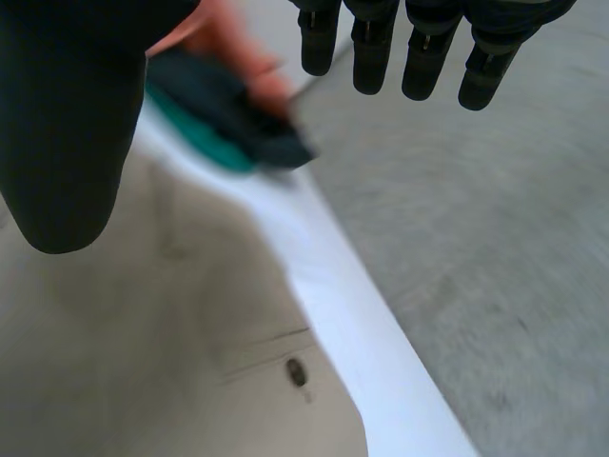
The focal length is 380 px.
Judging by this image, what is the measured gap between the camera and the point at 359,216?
77.5cm

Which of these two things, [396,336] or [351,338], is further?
[396,336]

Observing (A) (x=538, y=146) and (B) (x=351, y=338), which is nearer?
(B) (x=351, y=338)

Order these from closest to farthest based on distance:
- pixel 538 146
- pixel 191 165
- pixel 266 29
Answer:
pixel 191 165 < pixel 538 146 < pixel 266 29

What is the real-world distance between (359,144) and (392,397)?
0.53 meters

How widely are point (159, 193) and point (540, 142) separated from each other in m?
0.59

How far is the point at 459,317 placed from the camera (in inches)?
24.43

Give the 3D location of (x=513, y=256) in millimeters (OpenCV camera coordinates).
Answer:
(339, 50, 595)

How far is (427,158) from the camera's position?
2.358 feet

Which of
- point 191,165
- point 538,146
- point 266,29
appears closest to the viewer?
point 191,165

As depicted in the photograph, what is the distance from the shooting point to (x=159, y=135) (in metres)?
0.45

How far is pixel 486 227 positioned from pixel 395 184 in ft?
0.63

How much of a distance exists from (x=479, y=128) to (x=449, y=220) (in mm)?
177

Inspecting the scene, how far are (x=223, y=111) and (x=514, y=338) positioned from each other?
1.799 ft

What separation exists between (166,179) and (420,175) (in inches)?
19.59

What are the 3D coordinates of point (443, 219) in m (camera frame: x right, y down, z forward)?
(0.257, -0.011, 0.674)

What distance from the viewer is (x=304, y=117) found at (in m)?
0.93

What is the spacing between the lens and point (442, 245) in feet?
2.18

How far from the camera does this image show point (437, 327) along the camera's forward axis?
0.64 m

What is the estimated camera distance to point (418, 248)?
2.259 feet

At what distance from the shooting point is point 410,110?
766 millimetres

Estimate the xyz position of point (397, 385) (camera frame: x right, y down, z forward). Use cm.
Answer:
(12.6, 21.0, 49.1)
